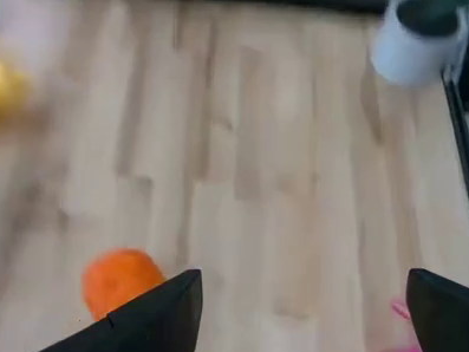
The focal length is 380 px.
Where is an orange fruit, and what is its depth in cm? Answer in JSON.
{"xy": [123, 275], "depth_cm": 30.9}
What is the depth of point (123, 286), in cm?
30.5
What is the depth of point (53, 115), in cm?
42.8
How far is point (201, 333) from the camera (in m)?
0.358
